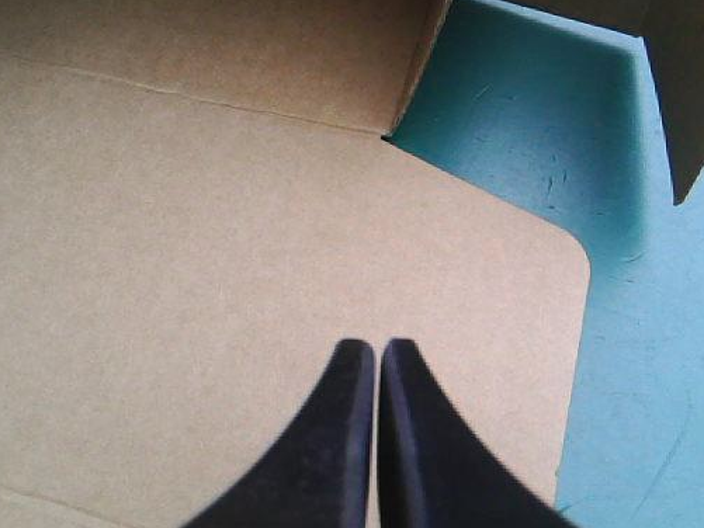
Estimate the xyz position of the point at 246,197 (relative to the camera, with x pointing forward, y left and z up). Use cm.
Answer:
(30.4, 4.6, 2.9)

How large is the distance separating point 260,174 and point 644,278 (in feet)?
0.55

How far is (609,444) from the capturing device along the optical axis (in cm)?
26.0

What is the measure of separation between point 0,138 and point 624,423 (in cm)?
29.3

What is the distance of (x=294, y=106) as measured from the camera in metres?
0.32

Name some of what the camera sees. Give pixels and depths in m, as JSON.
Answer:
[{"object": "flat lid", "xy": [203, 254], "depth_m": 0.296}]

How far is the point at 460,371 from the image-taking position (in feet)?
0.89

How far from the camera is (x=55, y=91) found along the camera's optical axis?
1.081 feet

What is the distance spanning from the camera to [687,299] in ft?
0.91

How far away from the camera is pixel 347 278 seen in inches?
11.34

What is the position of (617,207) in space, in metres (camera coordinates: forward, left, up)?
(0.293, -0.113, 0.024)

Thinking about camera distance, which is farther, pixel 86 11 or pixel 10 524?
pixel 86 11

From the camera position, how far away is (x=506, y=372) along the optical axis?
271 mm

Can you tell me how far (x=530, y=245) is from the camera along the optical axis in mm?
288

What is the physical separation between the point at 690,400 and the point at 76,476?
0.23 meters

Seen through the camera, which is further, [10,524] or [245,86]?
[245,86]

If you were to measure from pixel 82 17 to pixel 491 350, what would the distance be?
25.6 cm
